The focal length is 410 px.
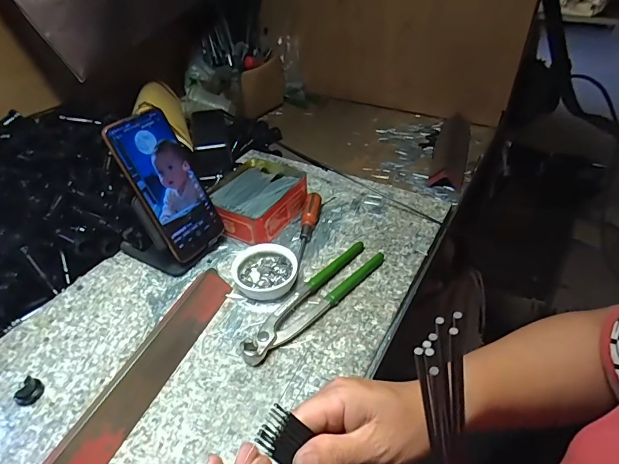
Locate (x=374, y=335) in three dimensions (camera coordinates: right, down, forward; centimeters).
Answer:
(6.7, 10.6, 41.7)

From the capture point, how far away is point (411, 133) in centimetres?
81.4

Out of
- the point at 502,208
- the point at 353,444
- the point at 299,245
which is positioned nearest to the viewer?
the point at 353,444

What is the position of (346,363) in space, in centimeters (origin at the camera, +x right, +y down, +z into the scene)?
(3.6, 12.6, 39.2)

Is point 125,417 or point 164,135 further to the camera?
point 164,135

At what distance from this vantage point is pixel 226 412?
0.361 meters

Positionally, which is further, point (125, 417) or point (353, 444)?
point (125, 417)

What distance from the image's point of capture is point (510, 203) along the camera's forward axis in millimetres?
1675

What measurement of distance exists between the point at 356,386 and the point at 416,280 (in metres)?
0.223

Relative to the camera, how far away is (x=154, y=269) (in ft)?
1.647

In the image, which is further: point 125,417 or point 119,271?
point 119,271

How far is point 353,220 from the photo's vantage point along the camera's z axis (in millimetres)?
565

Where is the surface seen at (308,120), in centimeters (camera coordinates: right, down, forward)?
(-0.1, -23.8, 87.7)

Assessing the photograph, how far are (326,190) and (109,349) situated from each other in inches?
14.05

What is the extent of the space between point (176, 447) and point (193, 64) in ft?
2.194

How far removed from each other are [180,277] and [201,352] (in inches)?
4.47

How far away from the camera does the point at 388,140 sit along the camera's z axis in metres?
0.800

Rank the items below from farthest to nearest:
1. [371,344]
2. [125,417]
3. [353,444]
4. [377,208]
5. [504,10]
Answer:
1. [504,10]
2. [377,208]
3. [371,344]
4. [125,417]
5. [353,444]

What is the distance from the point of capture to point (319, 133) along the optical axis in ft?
2.694

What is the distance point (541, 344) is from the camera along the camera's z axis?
0.352 meters

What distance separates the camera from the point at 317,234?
1.779 feet

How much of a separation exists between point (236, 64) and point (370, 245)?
466 millimetres

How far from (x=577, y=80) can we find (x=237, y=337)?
2.355ft
